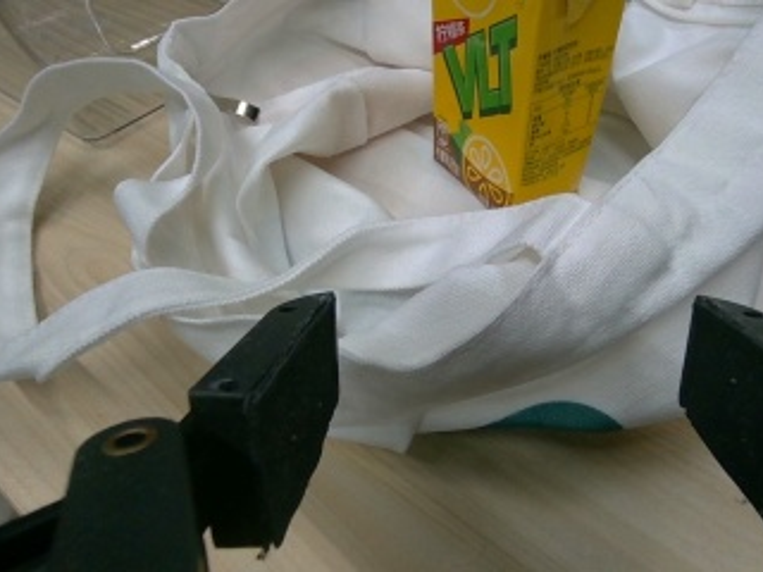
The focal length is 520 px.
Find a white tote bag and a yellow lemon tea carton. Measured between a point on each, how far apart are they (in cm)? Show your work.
White tote bag: at (621, 275), depth ≈ 12.7 cm
Yellow lemon tea carton: at (525, 96), depth ≈ 18.1 cm
Offset in the image plane ≈ 6.6 cm
Depth offset = 18.1 - 12.7 = 5.4 cm
Total distance = sqrt(offset in the image plane^2 + depth offset^2) = sqrt(6.6^2 + 5.4^2) = 8.5 cm
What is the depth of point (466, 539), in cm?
15.2
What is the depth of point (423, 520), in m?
0.156
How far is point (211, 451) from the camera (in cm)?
6.6
